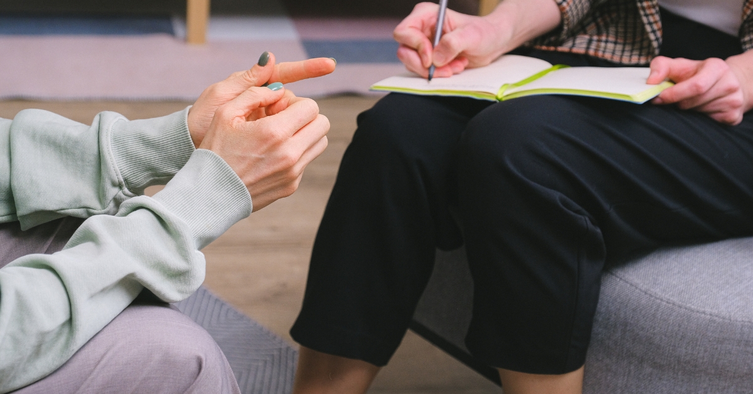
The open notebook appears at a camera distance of 98.7 centimeters.
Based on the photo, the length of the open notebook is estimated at 28.0 centimeters.
